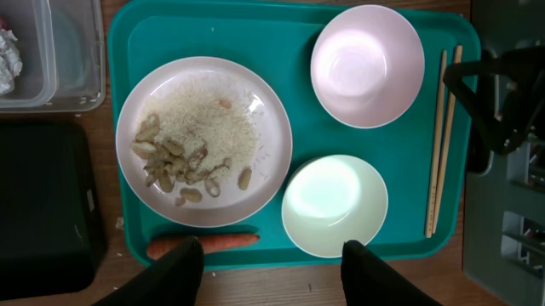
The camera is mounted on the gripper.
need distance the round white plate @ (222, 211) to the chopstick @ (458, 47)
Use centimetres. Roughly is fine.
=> Roughly 34 cm.
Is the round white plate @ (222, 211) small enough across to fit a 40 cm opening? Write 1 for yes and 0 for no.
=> 1
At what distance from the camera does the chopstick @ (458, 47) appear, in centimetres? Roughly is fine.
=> Roughly 33 cm.
